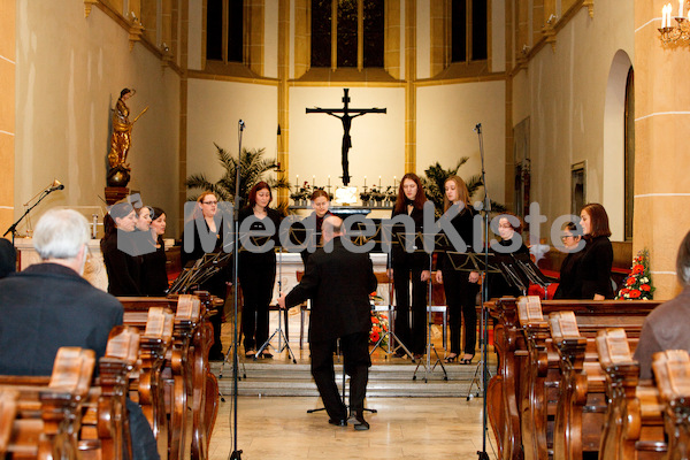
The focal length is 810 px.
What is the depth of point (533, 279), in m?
5.105
